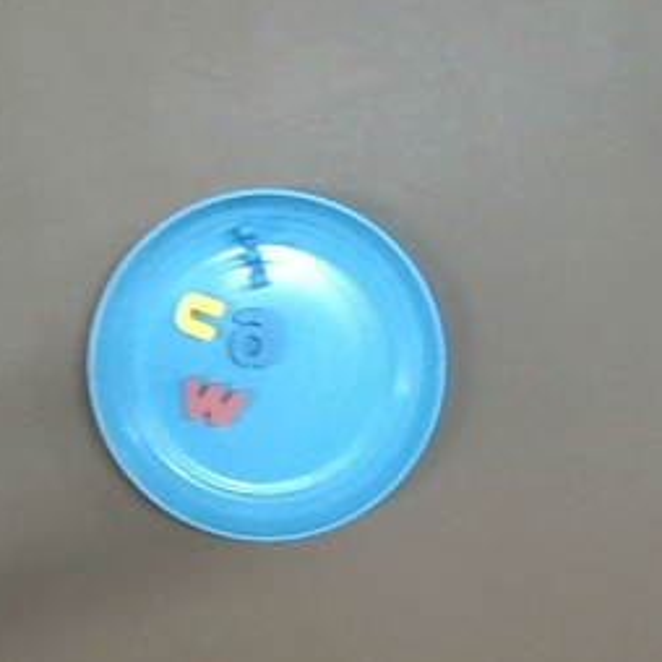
width of the blue plate in scene (metres) = 0.198
